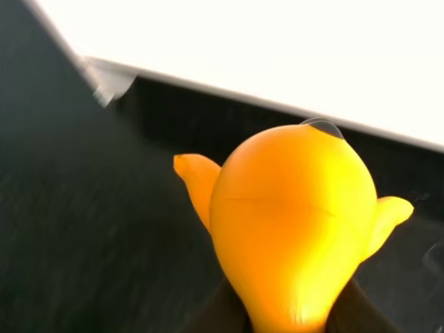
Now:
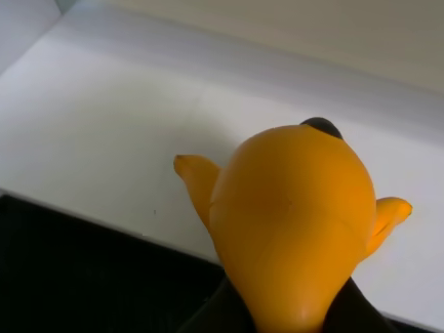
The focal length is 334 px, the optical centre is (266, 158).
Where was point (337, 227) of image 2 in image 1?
moved
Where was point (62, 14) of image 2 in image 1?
out of view
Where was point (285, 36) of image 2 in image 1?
out of view
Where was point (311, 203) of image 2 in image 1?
moved
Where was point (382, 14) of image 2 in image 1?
out of view
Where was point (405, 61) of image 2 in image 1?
out of view
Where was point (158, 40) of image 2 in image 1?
out of view
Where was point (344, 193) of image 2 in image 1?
moved
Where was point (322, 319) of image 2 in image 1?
on the gripper
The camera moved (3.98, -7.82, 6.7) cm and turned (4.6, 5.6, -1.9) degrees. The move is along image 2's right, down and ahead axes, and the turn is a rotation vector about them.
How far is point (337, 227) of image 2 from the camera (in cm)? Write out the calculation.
In image 1: it moved, so can't triangulate
Estimated depth ≈ 7.4 cm
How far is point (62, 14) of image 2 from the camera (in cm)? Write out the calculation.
In image 1: out of view, so can't triangulate
Estimated depth ≈ 32.1 cm
